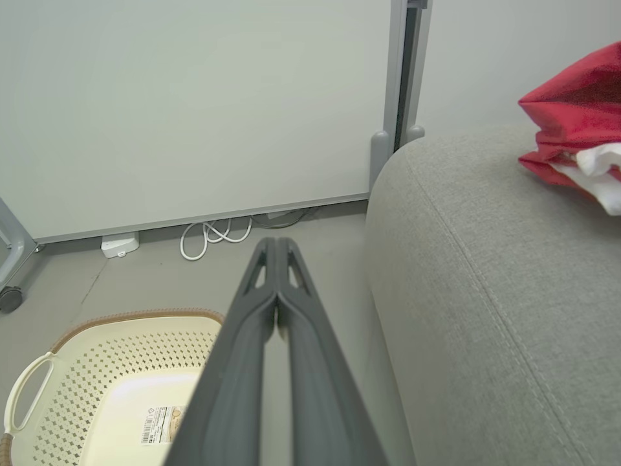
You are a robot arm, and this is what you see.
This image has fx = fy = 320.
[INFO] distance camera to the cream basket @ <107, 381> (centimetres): 51.9
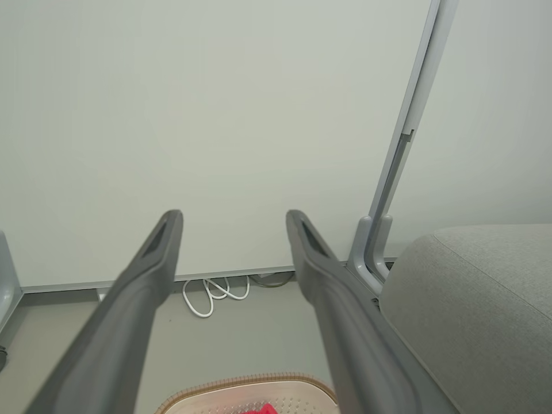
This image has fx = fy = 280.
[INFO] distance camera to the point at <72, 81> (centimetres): 46.8
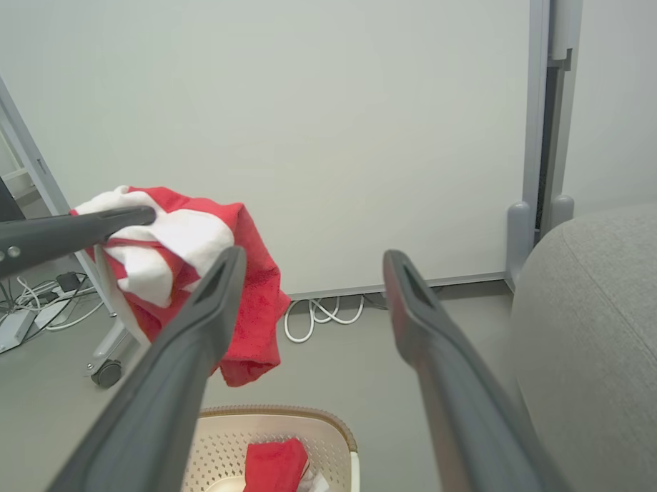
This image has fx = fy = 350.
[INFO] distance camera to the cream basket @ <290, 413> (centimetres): 48.1
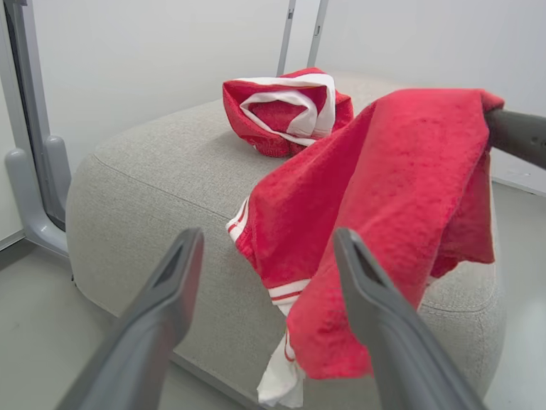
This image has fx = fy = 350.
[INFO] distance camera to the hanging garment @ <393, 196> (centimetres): 17.3
